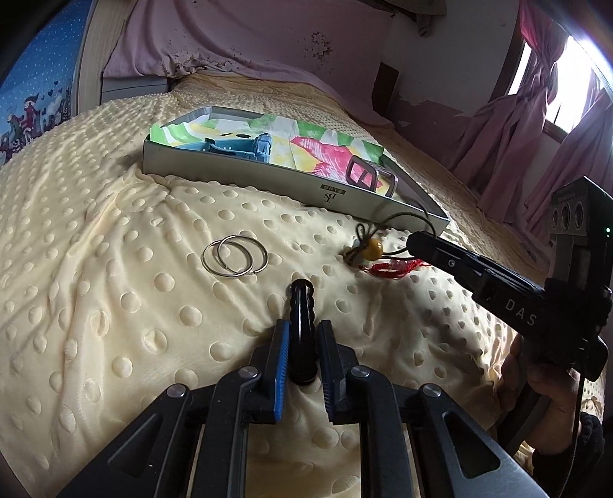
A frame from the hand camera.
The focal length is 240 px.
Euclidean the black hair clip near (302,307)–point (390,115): 1937 mm
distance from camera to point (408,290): 168 mm
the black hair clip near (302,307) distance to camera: 124 mm
